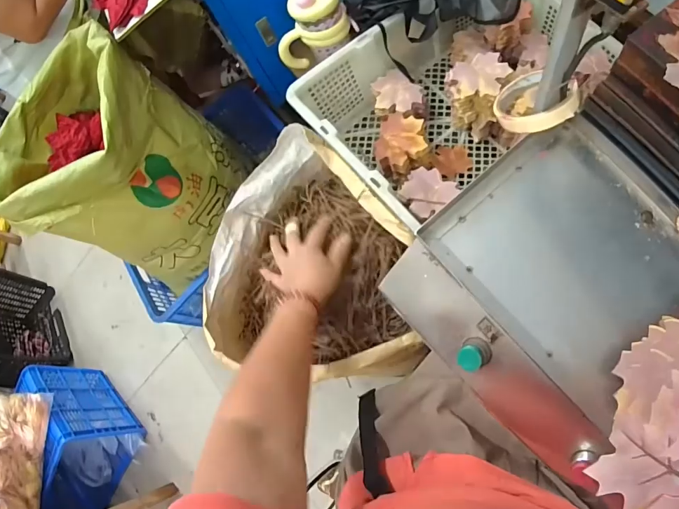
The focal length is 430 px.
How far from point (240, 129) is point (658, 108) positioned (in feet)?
3.790

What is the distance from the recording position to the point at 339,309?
0.556 metres

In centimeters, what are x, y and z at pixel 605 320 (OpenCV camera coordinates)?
(22.6, 5.9, 31.9)

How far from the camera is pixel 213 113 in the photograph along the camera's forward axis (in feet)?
4.160

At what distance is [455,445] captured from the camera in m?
0.385

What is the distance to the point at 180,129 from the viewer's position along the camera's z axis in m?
0.775

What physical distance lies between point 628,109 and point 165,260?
0.883 meters

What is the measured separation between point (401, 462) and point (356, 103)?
0.615 metres

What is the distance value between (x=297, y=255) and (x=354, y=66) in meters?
0.356

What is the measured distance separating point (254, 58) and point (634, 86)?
764mm

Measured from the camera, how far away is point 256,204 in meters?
0.602

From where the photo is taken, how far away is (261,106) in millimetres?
1068

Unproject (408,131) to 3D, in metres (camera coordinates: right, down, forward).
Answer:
(0.109, -0.204, 0.686)

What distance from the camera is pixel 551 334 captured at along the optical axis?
0.329 m

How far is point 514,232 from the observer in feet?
1.178

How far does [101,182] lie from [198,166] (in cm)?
22.6

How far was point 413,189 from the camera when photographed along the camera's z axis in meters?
0.658

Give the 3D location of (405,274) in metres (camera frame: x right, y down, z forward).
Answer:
(0.061, 0.018, 0.393)
